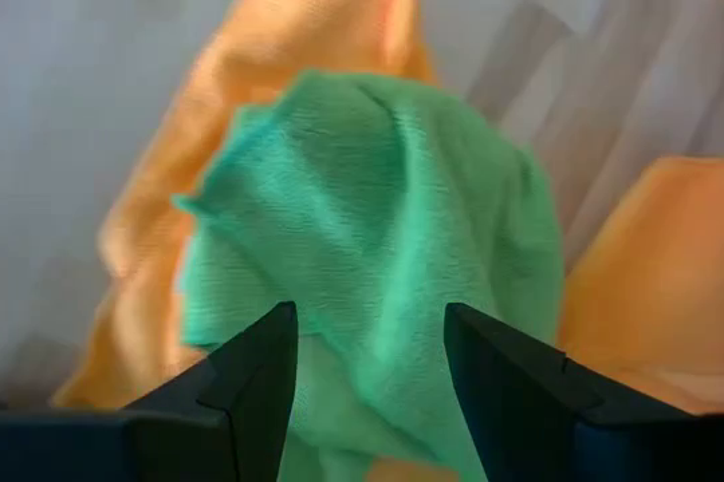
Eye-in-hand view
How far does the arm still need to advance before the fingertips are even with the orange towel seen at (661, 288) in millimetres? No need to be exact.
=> Looks like 96mm.
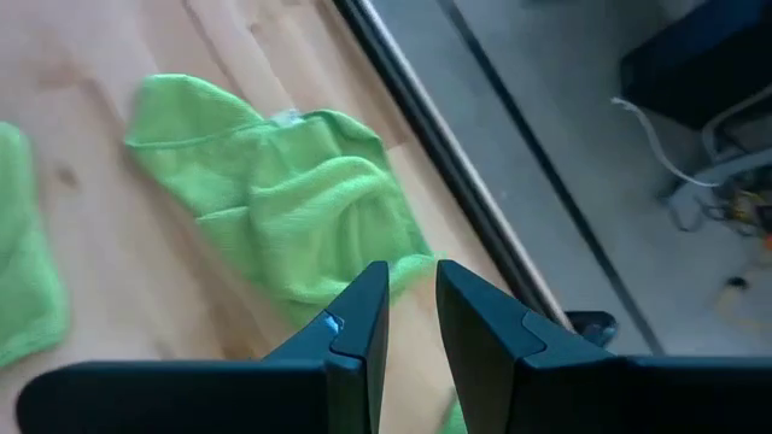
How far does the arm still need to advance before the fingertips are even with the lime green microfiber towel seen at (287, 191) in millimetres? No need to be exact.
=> Looks like 184mm.
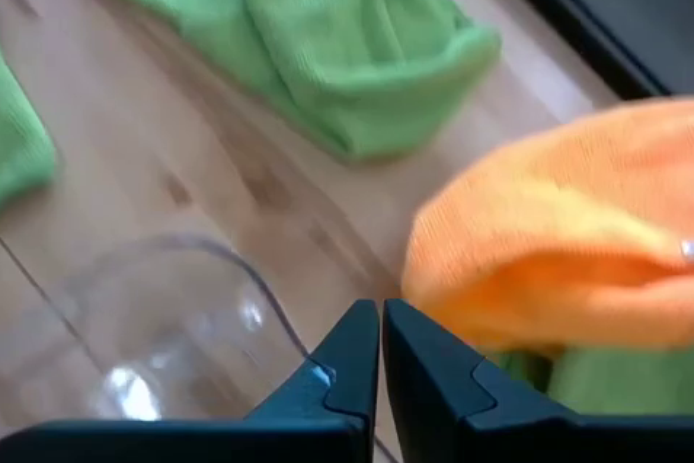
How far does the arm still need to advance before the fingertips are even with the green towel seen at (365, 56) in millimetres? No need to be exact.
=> Looks like 200mm.
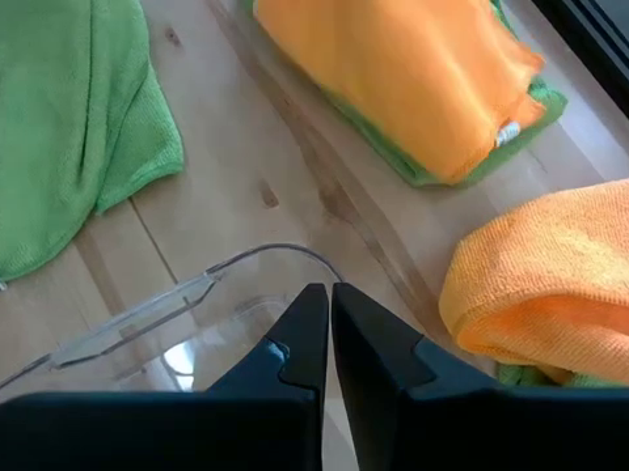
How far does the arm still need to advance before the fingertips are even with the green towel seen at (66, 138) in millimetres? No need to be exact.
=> Looks like 182mm.
